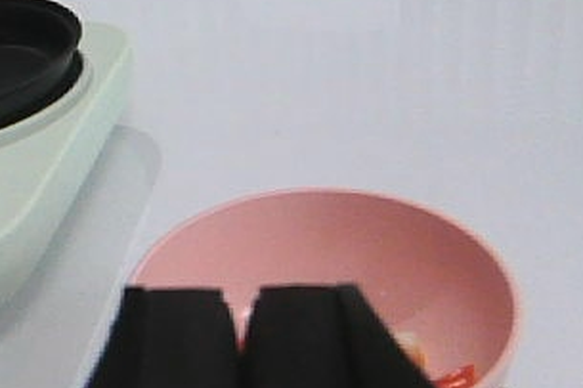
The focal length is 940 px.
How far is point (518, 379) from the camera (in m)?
0.365
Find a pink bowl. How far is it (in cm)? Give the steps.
Position in the image: (427, 276)
Endpoints: (194, 217), (514, 337)
Apparent size = sqrt((514 - 194)**2 + (337 - 217)**2) = 342 px
Actual size ~ 12.7 cm
Depth = focal length * actual size / apparent size = 940 * 12.7 / 342 = 34.9 cm
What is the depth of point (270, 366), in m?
0.097
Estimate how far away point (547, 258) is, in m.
0.435
